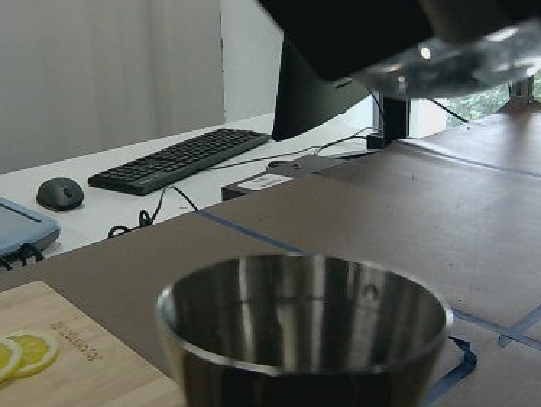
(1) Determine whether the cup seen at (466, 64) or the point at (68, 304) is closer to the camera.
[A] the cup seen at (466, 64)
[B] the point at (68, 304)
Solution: A
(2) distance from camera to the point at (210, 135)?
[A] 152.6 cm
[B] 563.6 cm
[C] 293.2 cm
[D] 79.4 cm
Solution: A
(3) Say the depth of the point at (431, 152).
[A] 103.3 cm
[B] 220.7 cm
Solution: A
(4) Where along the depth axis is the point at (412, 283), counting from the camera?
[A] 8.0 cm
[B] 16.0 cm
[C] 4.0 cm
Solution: B
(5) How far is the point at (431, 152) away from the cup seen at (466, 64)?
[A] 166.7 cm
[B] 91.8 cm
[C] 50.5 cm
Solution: B
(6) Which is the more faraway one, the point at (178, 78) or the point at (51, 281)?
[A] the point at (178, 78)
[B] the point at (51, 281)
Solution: A
